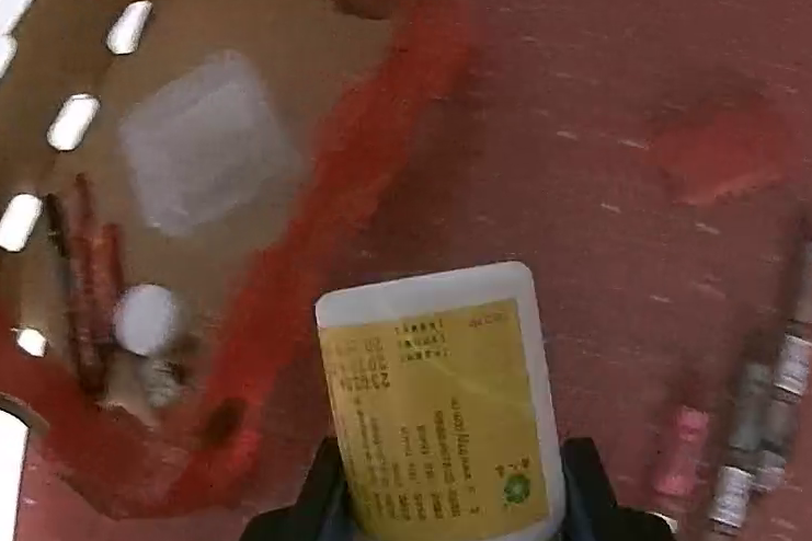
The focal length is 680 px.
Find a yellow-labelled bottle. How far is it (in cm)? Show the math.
Pixel: (436, 367)
Edges: (348, 489), (558, 454)
Apparent span = sqrt((558 - 348)^2 + (489 - 454)^2) = 213 px
Actual span ≈ 3.2 cm
Depth = focal length * actual span / apparent span = 680 * 3.2 / 213 = 10.2 cm
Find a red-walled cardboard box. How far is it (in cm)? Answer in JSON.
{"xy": [344, 11], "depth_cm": 37.7}
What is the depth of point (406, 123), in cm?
33.0
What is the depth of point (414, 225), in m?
0.34
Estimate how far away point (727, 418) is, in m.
0.29
